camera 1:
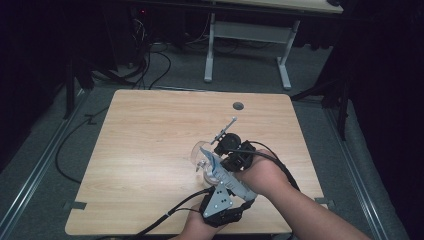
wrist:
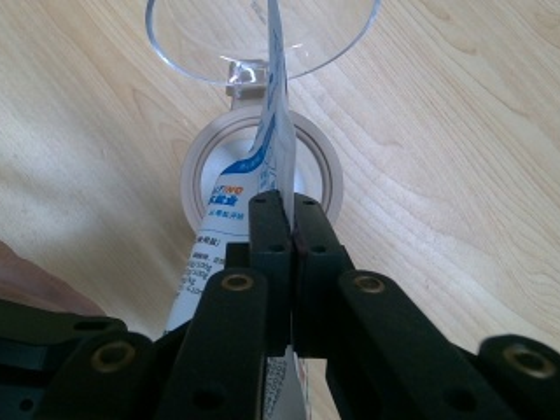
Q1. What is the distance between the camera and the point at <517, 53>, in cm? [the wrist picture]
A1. 31.1

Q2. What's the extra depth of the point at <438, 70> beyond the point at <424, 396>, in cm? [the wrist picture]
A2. 25.1

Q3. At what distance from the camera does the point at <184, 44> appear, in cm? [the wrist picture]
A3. 27.0

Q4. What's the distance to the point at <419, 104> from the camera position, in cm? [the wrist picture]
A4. 29.7

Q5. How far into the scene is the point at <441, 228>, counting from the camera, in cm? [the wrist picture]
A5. 29.7

